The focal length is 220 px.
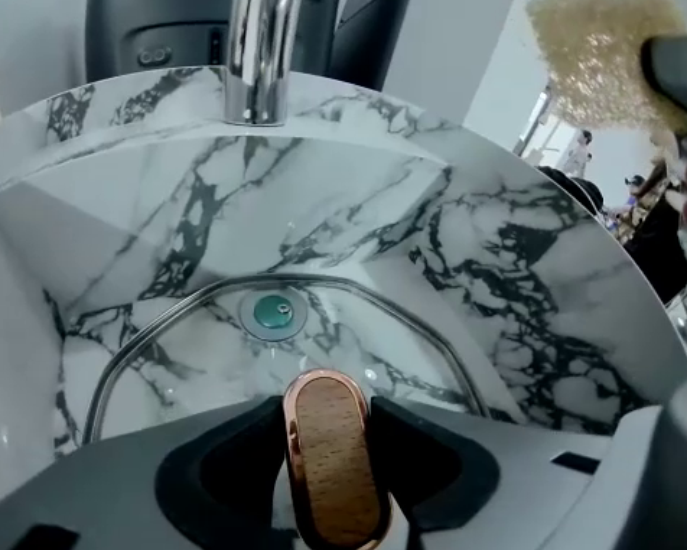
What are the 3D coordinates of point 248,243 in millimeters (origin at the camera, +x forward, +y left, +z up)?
(170, 78, 27)

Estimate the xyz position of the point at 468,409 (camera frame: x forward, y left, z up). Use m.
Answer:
(0.163, -0.115, -0.118)

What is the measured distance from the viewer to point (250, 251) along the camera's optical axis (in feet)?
0.579

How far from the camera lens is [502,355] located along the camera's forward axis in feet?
0.636

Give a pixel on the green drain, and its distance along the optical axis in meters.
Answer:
(273,313), 0.182 meters

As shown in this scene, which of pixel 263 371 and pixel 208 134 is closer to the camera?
pixel 208 134

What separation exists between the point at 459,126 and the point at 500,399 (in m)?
0.287

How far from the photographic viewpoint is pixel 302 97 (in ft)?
0.565

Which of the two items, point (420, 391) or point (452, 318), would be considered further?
point (452, 318)

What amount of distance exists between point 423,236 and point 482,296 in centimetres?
10.4

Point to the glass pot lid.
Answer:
[182,360]

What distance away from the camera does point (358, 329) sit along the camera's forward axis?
195mm

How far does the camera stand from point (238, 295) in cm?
18.4

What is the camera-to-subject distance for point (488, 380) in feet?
0.617

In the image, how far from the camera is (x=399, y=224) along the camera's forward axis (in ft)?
0.804

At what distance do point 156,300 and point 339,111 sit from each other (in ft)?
0.832

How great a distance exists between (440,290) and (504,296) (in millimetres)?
78

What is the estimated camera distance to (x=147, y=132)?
0.314 feet

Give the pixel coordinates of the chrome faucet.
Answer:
[263, 28]

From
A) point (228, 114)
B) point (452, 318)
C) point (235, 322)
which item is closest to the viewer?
point (228, 114)
